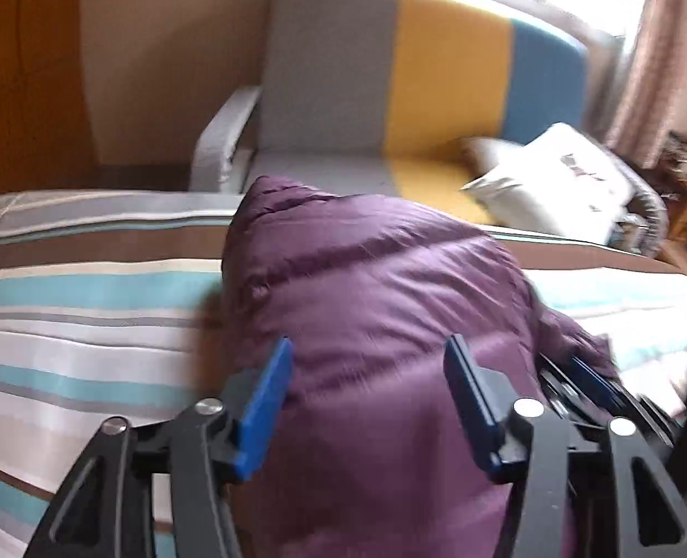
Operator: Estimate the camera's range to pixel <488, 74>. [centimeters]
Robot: 82.6 centimeters
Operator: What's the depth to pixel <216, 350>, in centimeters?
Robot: 22.9 centimeters
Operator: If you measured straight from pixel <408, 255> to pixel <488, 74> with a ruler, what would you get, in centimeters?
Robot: 97.4 centimeters
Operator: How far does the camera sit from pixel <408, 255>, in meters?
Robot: 0.177 meters
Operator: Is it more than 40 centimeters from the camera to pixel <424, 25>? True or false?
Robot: True
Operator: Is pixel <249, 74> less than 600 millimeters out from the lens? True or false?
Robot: False
